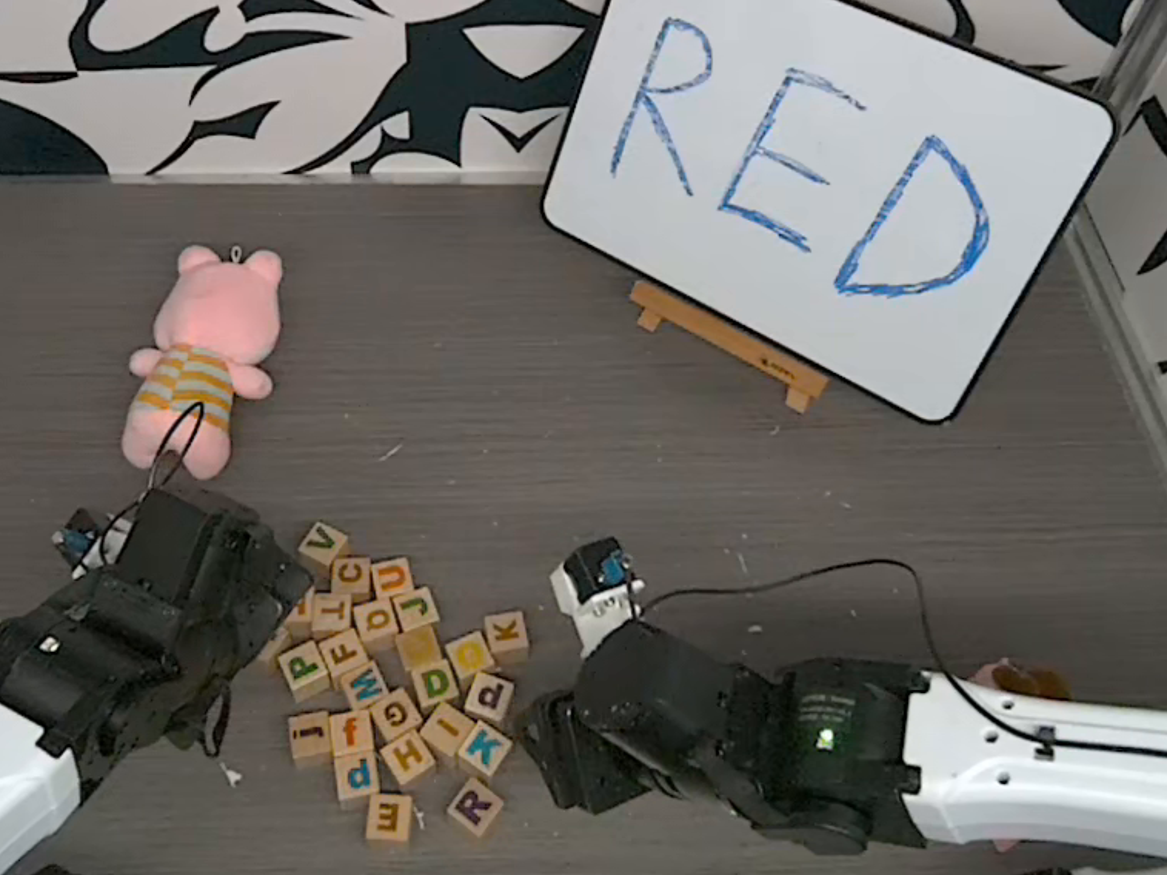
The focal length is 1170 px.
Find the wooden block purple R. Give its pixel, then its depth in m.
(474, 806), 0.811 m
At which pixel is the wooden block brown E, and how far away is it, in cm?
(388, 817), 80.9 cm
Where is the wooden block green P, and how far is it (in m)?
(304, 669), 0.874 m
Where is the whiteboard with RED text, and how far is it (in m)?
(878, 199), 0.958 m
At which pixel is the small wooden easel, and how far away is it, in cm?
(804, 381), 101.9 cm
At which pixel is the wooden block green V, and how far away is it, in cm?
(322, 544), 93.7 cm
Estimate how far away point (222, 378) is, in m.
1.008
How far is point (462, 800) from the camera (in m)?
0.813
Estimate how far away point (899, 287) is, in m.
0.958
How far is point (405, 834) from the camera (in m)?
0.804
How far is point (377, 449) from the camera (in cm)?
102.3
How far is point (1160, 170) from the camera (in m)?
1.123
